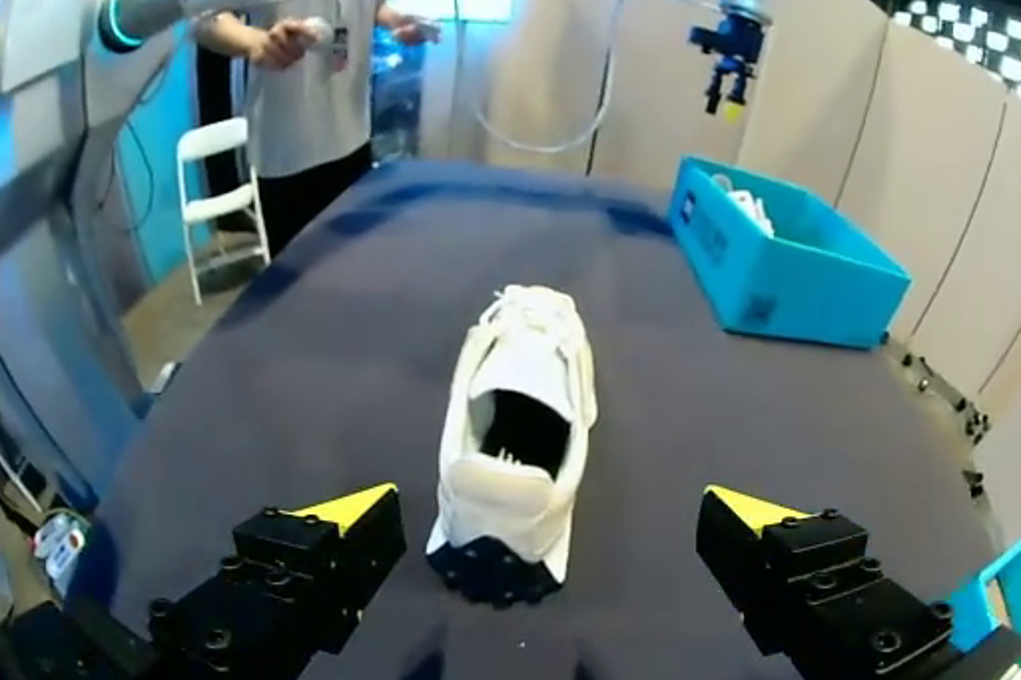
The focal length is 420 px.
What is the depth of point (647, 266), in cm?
62.6
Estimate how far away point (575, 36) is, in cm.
155.7
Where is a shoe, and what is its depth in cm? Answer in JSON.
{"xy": [491, 499], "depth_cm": 18.6}
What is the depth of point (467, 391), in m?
0.257
